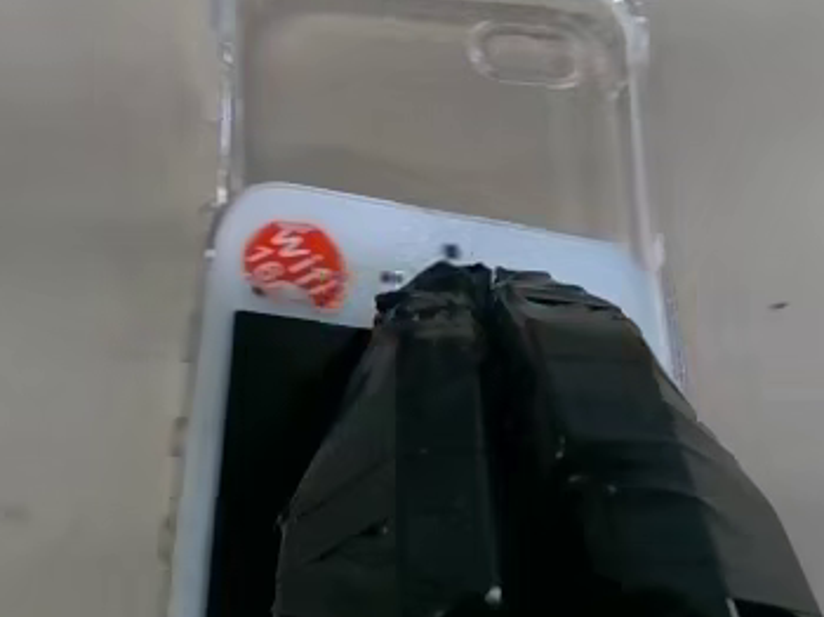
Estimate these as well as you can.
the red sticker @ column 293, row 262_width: 11mm
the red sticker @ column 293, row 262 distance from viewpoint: 100mm
